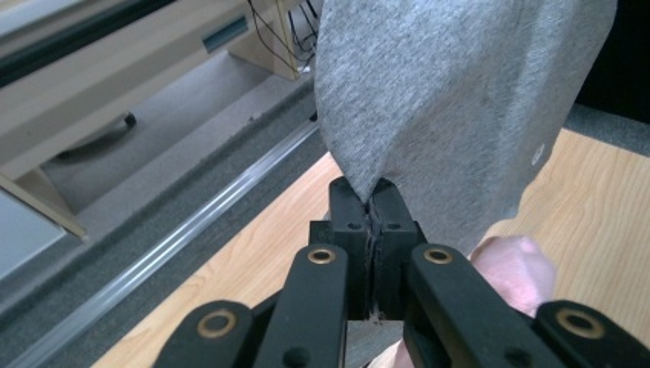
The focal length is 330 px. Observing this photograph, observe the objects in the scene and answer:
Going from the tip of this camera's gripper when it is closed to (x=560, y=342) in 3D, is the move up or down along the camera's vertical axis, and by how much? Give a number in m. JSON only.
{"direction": "down", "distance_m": 0.017}

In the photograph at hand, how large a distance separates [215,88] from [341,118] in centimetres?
180.4

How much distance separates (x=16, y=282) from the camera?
44.73 inches

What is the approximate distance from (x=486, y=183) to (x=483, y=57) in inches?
3.39

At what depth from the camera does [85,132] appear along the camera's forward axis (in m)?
1.115

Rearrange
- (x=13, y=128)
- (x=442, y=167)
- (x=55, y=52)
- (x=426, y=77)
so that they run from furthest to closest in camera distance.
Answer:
(x=13, y=128), (x=55, y=52), (x=442, y=167), (x=426, y=77)

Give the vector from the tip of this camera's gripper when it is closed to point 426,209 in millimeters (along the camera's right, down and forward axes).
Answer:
(38, 4, 44)

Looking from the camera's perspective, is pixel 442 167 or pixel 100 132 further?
pixel 100 132

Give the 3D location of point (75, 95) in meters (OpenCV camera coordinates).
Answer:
(-0.789, -0.279, 1.042)

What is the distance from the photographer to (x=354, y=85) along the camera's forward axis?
0.292ft

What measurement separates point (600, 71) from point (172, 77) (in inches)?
59.28

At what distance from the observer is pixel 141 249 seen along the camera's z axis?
3.884 feet

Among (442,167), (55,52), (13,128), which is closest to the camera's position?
(442,167)

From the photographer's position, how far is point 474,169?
162 millimetres

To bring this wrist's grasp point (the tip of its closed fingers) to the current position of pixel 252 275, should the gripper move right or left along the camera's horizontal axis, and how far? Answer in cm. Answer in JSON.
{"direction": "left", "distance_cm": 10.2}

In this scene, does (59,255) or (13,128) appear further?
(59,255)

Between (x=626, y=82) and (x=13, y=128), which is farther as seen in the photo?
(x=626, y=82)

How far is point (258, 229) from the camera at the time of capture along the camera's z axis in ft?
1.517

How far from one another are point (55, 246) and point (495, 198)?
4.842 feet

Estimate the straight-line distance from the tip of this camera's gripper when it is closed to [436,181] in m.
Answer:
0.051

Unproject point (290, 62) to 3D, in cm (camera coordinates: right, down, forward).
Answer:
(-17.3, -60.1, 163.7)

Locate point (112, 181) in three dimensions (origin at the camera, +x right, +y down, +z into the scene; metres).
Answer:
(-0.913, -0.010, 1.418)

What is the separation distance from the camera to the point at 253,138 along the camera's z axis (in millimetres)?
1456

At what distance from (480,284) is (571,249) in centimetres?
40.8

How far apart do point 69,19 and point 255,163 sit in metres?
0.719

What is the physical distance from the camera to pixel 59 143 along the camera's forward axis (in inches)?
42.22

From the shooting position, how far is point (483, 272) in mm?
199
